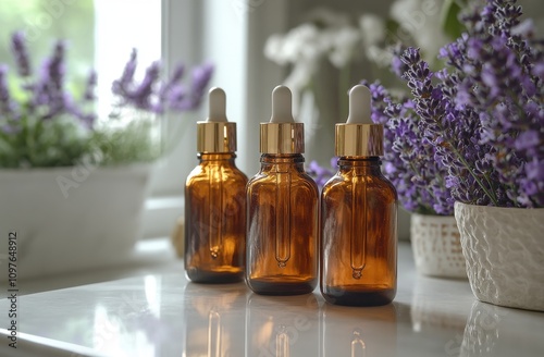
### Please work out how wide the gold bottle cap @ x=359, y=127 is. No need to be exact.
2 centimeters

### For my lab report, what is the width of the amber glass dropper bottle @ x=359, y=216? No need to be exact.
4 centimeters

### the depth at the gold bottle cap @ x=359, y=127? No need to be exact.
57 centimeters

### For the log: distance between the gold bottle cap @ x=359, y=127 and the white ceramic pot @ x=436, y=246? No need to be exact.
13 centimeters

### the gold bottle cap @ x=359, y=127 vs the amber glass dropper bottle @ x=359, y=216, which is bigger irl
The amber glass dropper bottle

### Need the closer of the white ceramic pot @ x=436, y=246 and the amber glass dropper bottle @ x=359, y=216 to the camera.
The amber glass dropper bottle

